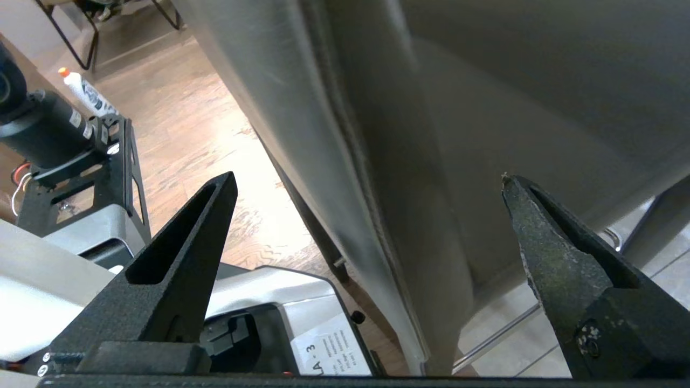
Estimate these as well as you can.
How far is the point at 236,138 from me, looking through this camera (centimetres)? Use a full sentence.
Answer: In camera coordinates, the point at 236,138 has a depth of 128.0 centimetres.
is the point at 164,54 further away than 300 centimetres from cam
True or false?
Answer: False
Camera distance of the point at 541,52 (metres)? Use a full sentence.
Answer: From the viewpoint of this photo, the point at 541,52 is 0.313 metres away.
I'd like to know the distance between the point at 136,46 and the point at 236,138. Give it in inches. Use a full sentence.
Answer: The real-world distance between the point at 136,46 and the point at 236,138 is approximately 60.7 inches.
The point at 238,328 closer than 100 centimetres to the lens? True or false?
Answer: True
